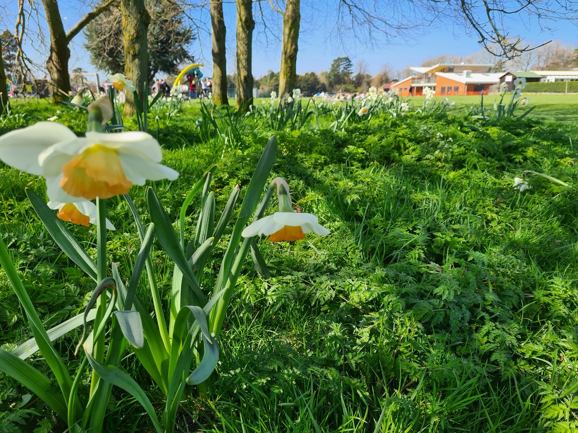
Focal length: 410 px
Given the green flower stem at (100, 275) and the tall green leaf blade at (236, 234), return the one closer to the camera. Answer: the green flower stem
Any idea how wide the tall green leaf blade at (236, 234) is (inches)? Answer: 0.7 inches
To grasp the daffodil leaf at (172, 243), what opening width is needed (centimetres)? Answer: 1.6 centimetres
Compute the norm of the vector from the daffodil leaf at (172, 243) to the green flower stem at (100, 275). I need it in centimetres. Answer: 6.6 centimetres
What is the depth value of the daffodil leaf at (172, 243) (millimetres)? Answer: 384 millimetres
